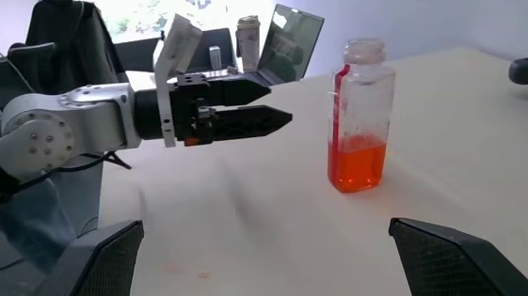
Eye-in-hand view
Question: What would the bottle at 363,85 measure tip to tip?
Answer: 15.7 centimeters.

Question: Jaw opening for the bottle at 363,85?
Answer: 6.0 centimeters.

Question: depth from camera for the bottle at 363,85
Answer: 34.9 centimeters.

